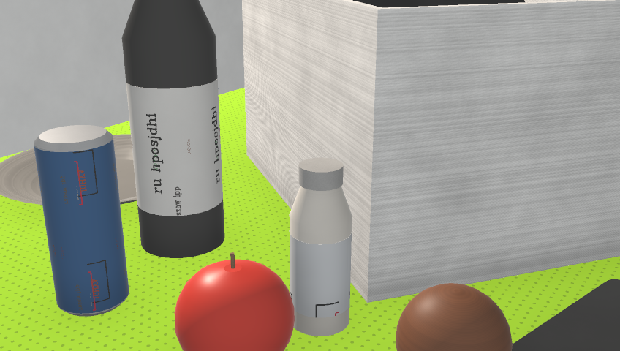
> Need depth of pixel (415,27) from the camera. [centimetres] Digits only.
45.1
> How far into the scene is the bottle at (320,249), counting from the camera? [centimetres] Digits only.
44.7
> The can at (82,218): less than 20cm from camera? Reply YES or NO.
NO
> Is it pixel (118,152) or pixel (577,13) that's closer to the camera?
pixel (577,13)
> Find the distance between pixel (577,13) and the bottle at (320,249). [centimetres] Digits only.
25.7
> How far from the can at (82,218) is pixel (478,60)? [centimetres] Digits only.
29.9
> Pixel (478,60) and pixel (204,179): which one is nearer to the camera?
pixel (478,60)
> Is pixel (368,12) set back farther from the camera than pixel (615,107)? Reply YES or NO.
NO
